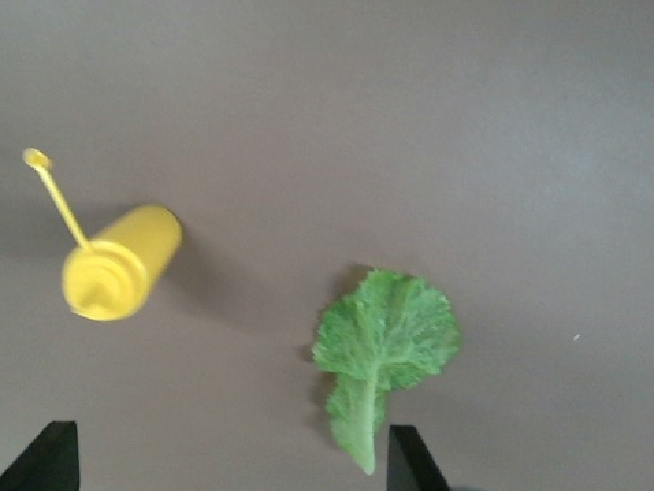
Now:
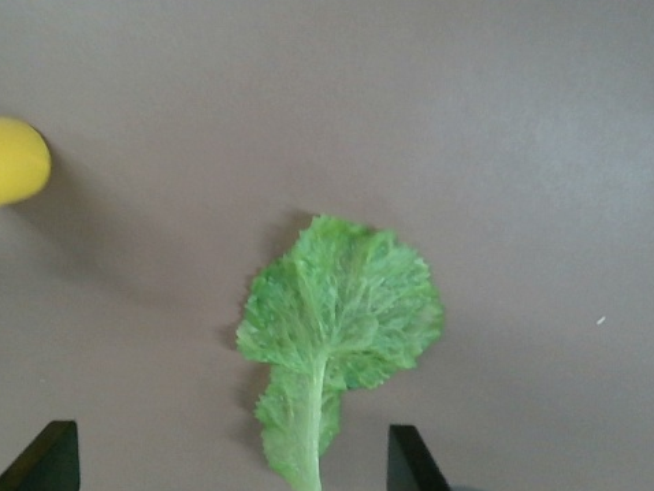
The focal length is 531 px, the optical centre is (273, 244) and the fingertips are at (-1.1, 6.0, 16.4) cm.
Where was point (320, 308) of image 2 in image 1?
[373, 334]
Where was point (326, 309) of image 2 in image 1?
[377, 334]
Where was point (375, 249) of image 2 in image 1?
[411, 291]
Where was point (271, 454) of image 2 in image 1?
[338, 436]
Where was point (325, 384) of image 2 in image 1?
[376, 386]
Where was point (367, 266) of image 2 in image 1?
[405, 303]
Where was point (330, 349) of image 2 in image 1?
[380, 362]
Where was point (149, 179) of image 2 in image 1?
[251, 245]
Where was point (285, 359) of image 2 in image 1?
[347, 369]
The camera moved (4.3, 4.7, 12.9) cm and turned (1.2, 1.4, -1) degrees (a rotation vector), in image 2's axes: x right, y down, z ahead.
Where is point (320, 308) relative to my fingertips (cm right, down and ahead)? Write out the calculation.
In image 1: (373, 334)
Lens distortion: small
With the camera's turn undone = (373, 334) rotated by (-1.2, -1.4, 1) degrees = (358, 347)
Disparity in y = 347 - 308 = 39 px
Pixels from centre = 347 - 244 = 103 px
Depth = (focal length * move down - pixels from centre * move ahead) / disparity = (531 * 4.7 - 103 * 12.9) / 39 = (2495.7 - 1328.7) / 39 = 1167 / 39 = 29.9 cm
Right of the camera = (x - centre x) * depth / focal length = (320 - 273) * 29.9 / 531 = 2.6 cm
Down from the camera = (y - centre y) * depth / focal length = (308 - 244) * 29.9 / 531 = 3.6 cm
Offset = (right, down, depth) - fingertips = (2.6, 3.6, 29.9) - (-1.1, 6.0, 16.4) = (3.7, -2.4, 13.5) cm
Between the fingers? no
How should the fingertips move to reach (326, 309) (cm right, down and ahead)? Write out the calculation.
In image 1: (377, 334)
Lens distortion: small
With the camera's turn undone = (377, 334) rotated by (-1.2, -1.4, 1) degrees = (362, 347)
Disparity in y = 347 - 309 = 38 px
Pixels from centre = 347 - 244 = 103 px
Depth = (focal length * move down - pixels from centre * move ahead) / disparity = (531 * 4.7 - 103 * 12.9) / 38 = (2495.7 - 1328.7) / 38 = 1167 / 38 = 30.7 cm
Right of the camera = (x - centre x) * depth / focal length = (326 - 273) * 30.7 / 531 = 3.1 cm
Down from the camera = (y - centre y) * depth / focal length = (309 - 244) * 30.7 / 531 = 3.8 cm
Offset = (right, down, depth) - fingertips = (3.1, 3.8, 30.7) - (-1.1, 6.0, 16.4) = (4.2, -2.2, 14.3) cm
Between the fingers? no
